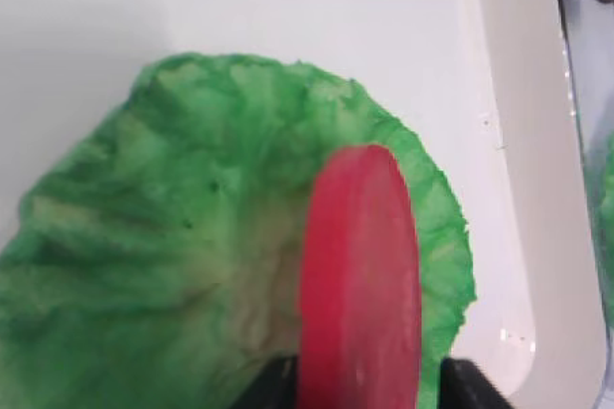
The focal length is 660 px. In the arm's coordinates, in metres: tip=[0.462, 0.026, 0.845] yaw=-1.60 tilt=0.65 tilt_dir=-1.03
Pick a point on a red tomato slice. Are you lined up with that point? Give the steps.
Red tomato slice: pixel (354, 241)
Spot straight below the gripper: (271, 343)
Offset right in the picture ≈ -0.013 m (measured in the arm's xy plane; from this camera angle, the point appears right of the landing spot)
Offset up in the picture ≈ 0.028 m
Picture right, in the arm's axes = (cos(yaw), sin(yaw)) = (cos(-1.60), sin(-1.60)) = (-0.029, -1.000)
Picture up, in the arm's axes = (-sin(yaw), cos(yaw)) = (1.000, -0.029)
Move = offset right × picture right + offset up × picture up = -0.013 × (-0.029, -1.000) + 0.028 × (1.000, -0.029) = (0.028, 0.012) m
Goal = tip + move = (0.462, 0.026) + (0.028, 0.012) = (0.490, 0.038) m
Length of the move = √(0.028² + 0.012²) = 0.030 m
Lined up (within 0.02 m)? 0.030 ≥ 0.02, so no
